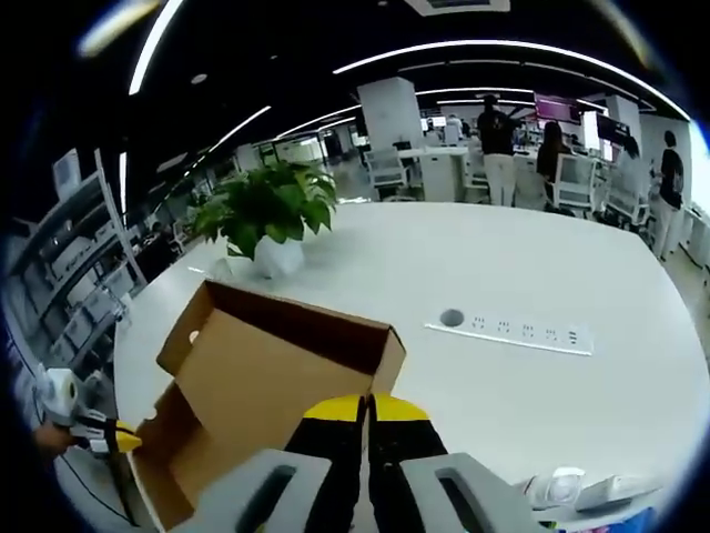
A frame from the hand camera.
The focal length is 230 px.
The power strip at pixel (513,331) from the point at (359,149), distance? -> 573.8cm
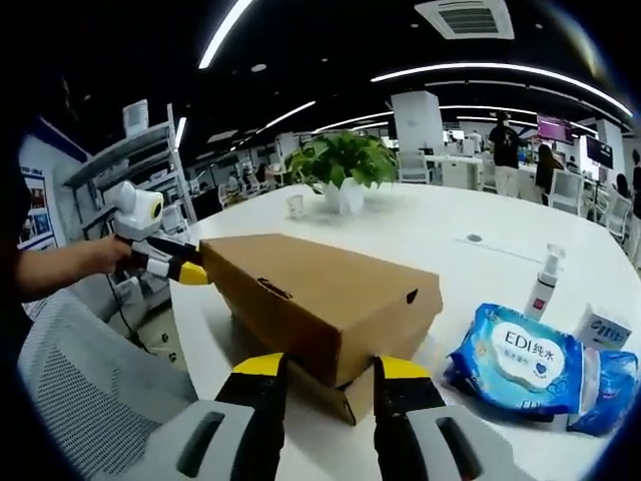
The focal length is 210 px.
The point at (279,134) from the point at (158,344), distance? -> 601.4cm
